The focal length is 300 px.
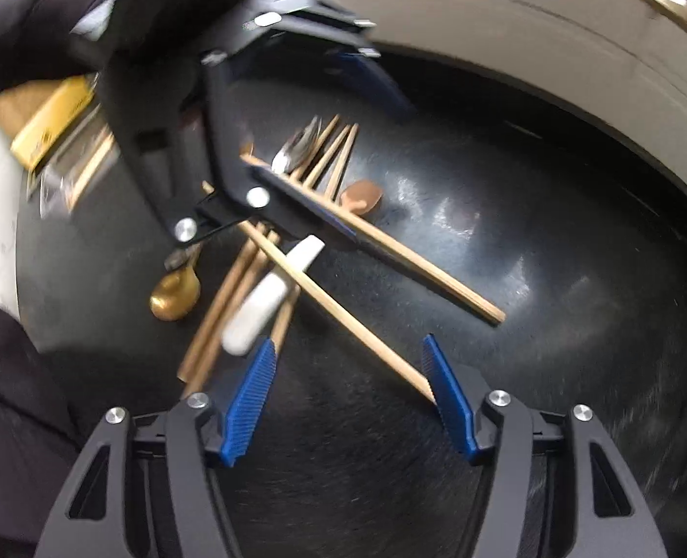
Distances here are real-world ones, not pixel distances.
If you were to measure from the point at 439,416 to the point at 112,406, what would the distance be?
0.777 feet

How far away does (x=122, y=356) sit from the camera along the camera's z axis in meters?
0.185

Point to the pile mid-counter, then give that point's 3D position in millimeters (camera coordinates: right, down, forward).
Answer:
(567,264), at (148, -8, 157)

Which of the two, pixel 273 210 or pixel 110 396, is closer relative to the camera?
pixel 273 210

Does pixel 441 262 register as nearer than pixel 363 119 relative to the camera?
Yes

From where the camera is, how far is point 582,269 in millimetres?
154

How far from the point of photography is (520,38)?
147 mm

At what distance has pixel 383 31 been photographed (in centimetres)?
21.8

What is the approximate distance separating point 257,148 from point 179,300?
0.149 meters

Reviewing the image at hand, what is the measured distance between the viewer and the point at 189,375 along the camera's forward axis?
0.169 meters

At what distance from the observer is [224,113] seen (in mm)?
95

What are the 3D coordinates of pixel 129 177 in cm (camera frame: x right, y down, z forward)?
(-25.5, -11.7, 27.4)

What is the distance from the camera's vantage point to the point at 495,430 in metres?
0.067

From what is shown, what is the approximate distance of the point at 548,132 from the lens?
19.2 centimetres

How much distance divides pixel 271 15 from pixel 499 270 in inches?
7.53

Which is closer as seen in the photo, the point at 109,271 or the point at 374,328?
the point at 374,328

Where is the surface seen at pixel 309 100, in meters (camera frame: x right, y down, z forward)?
(-0.035, -0.179, 0.262)

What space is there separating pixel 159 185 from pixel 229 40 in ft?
0.237
